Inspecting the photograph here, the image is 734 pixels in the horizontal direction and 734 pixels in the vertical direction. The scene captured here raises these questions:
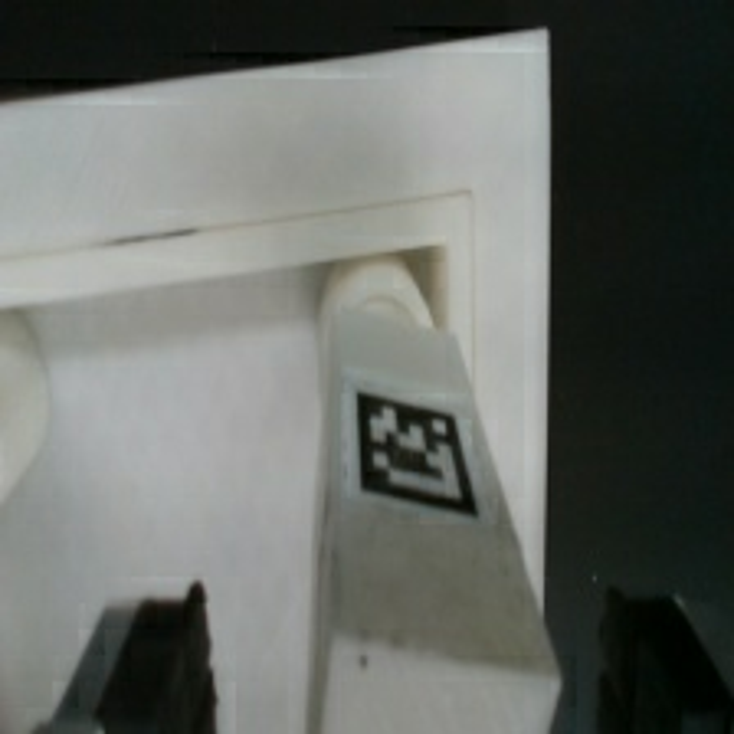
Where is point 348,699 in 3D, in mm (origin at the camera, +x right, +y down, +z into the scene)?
(-3, 24, 66)

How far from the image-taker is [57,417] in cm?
15.5

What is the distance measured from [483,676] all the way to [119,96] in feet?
0.351

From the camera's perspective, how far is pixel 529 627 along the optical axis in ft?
0.238

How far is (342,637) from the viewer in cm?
6.4

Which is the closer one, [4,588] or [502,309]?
[502,309]

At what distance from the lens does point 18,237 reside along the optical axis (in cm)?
12.3

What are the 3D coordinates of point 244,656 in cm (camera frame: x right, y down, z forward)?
(-4.3, 5.6, 17.5)

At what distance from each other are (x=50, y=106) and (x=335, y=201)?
0.217 ft

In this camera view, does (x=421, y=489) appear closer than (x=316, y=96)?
Yes

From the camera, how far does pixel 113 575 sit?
16.5cm

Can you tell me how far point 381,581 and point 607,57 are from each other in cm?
12.9

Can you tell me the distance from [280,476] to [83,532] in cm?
6.1

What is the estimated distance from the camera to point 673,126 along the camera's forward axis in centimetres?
16.2

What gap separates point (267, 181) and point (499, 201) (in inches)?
2.28

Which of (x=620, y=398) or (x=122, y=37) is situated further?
(x=620, y=398)

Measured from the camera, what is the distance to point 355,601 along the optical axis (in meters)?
0.068

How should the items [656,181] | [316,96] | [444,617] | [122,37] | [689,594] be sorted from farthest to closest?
[689,594] → [656,181] → [122,37] → [316,96] → [444,617]

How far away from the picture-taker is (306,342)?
0.521 ft

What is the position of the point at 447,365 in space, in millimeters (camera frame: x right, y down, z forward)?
(16, 1, 113)

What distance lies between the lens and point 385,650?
0.213ft

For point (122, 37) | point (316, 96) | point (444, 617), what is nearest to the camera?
point (444, 617)

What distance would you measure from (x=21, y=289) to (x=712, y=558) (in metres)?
0.224
